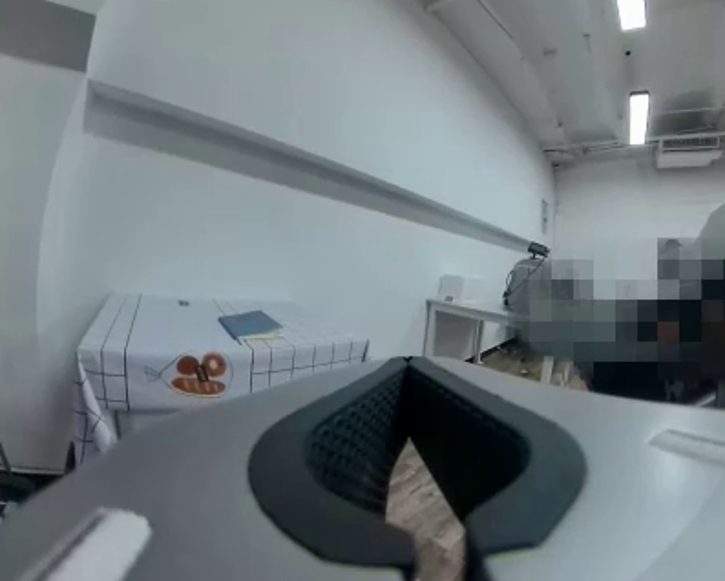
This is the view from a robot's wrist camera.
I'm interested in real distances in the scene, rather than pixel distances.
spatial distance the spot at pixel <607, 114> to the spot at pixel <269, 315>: 453.7 cm
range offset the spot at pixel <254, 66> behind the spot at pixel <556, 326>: 76.7 cm
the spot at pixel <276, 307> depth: 126.8 cm
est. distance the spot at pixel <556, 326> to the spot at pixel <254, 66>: 135.1 cm
